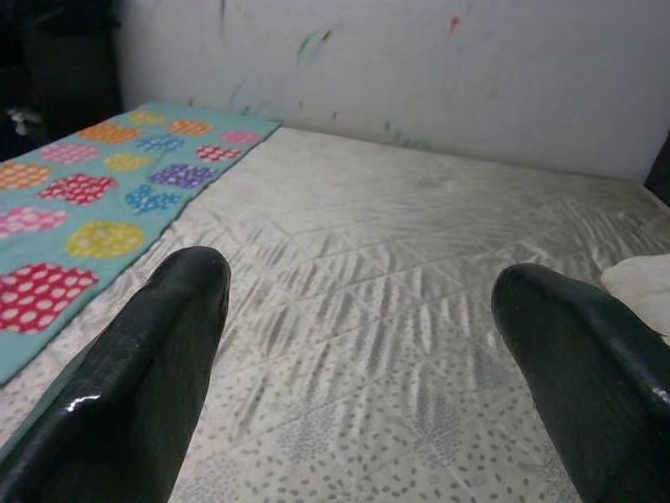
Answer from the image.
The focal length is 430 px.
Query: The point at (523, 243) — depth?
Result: About 97.1 cm
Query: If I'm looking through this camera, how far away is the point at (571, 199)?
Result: About 122.0 cm
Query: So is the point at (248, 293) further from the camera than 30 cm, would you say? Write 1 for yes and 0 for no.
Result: 1
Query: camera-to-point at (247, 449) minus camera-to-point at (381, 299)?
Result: About -25.7 cm
